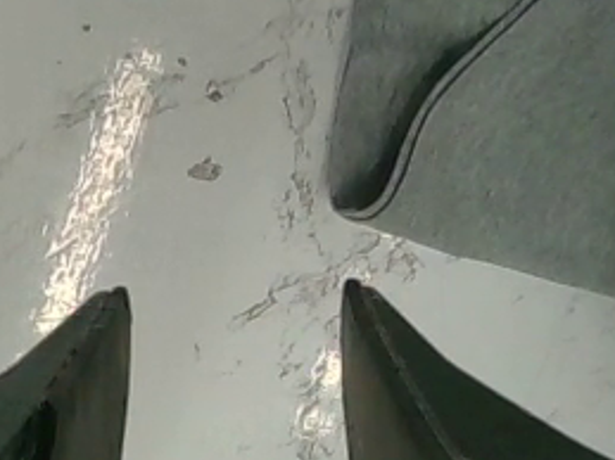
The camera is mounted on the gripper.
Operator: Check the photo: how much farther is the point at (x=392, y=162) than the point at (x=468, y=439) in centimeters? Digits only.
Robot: 22.5
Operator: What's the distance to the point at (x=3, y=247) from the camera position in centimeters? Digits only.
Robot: 27.3
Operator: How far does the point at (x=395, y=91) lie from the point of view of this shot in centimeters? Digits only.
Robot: 30.7
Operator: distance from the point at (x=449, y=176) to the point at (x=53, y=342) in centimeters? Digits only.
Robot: 21.7
